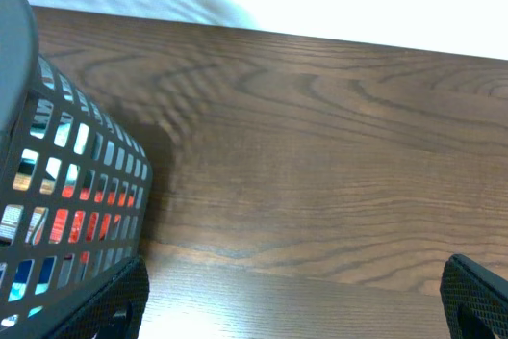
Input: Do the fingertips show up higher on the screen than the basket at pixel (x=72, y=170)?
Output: No.
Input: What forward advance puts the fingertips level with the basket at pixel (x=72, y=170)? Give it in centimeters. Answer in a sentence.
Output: The along-axis distance from the fingertips to the basket at pixel (x=72, y=170) works out to 14.7 centimeters.
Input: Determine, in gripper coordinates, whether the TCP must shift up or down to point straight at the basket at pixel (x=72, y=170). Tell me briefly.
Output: Move the gripper down.
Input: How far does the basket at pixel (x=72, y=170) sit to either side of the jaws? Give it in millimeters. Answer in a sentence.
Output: Compared with the fingertips, the basket at pixel (x=72, y=170) sits off to the side by 177 millimeters to the left.
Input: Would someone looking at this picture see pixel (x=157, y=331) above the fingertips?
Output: No.
